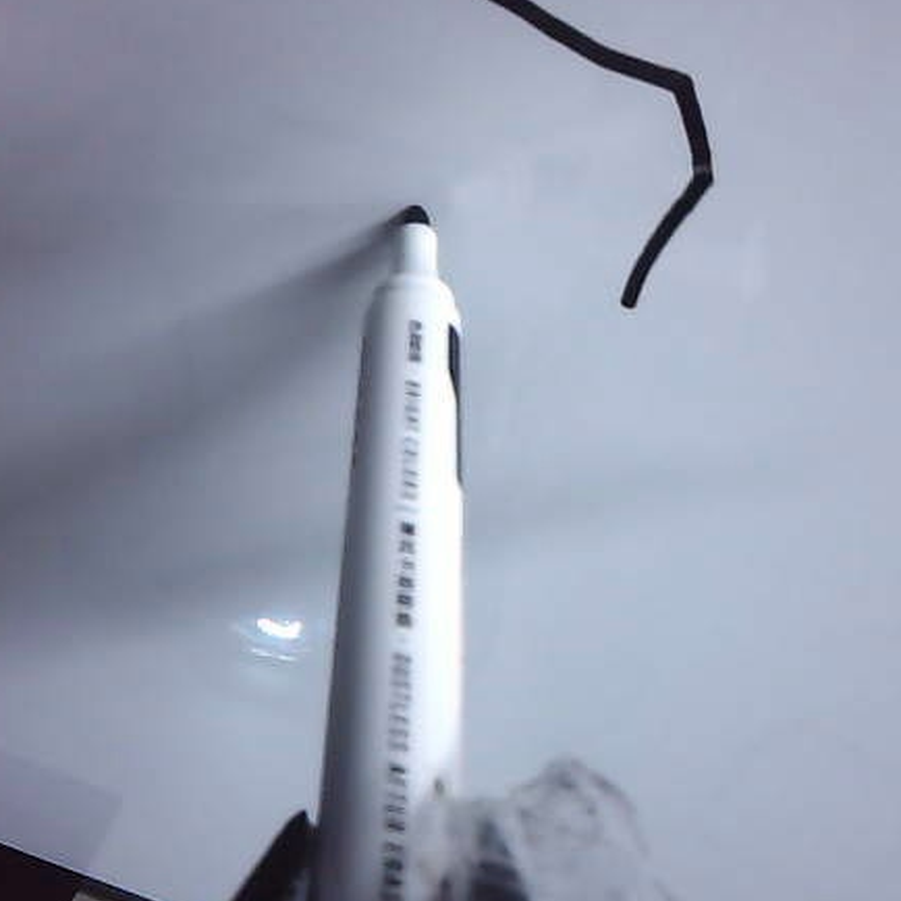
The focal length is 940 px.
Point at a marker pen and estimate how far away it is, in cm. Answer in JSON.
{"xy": [395, 698], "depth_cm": 9.9}
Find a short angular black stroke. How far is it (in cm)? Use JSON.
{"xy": [675, 84], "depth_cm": 14.0}
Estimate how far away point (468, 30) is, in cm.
14.4
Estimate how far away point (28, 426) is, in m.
0.225
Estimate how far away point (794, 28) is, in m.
0.132
